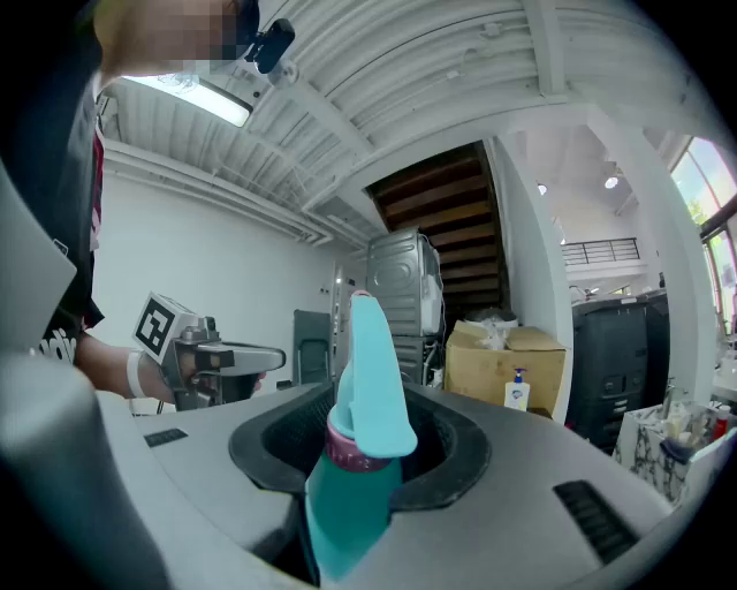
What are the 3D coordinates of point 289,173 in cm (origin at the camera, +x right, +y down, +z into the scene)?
(-94.3, -145.5, 174.8)

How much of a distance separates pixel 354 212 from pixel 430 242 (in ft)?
4.525

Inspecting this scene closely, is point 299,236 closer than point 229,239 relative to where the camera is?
No

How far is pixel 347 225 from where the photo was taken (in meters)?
2.357

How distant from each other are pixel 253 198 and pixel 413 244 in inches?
75.33

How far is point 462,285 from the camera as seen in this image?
249.4 centimetres

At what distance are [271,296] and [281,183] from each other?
1.501 meters

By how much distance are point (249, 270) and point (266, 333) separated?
2.780 feet

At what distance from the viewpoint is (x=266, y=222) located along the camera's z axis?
6.867ft

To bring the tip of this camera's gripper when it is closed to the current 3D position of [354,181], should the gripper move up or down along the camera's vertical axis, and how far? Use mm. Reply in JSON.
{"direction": "up", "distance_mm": 1246}

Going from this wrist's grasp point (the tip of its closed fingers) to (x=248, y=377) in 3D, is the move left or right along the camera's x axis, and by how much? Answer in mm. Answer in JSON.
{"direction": "left", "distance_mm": 153}

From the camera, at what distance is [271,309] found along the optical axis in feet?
7.047

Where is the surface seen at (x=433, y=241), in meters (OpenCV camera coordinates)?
(0.851, -0.685, 2.129)

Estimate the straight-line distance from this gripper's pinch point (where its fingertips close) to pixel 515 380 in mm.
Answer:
747

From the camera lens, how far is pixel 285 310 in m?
2.308

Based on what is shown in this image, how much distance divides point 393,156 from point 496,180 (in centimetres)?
126.8

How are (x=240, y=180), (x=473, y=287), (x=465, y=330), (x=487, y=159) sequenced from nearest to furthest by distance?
1. (x=465, y=330)
2. (x=487, y=159)
3. (x=240, y=180)
4. (x=473, y=287)

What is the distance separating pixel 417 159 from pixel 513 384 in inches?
71.49

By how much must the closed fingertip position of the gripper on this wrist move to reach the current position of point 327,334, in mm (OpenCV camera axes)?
(-621, 580, 2526)

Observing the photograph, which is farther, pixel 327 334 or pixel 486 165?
pixel 327 334

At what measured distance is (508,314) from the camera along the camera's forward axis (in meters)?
1.389

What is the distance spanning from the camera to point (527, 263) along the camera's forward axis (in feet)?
3.695

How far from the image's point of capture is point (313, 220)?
2417 mm

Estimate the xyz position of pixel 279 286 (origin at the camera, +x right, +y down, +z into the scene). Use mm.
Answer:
(-1244, -110, 2287)

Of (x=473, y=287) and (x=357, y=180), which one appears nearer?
(x=357, y=180)

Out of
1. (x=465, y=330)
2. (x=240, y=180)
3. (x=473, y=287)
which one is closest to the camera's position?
(x=465, y=330)

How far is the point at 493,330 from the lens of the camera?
0.788 m
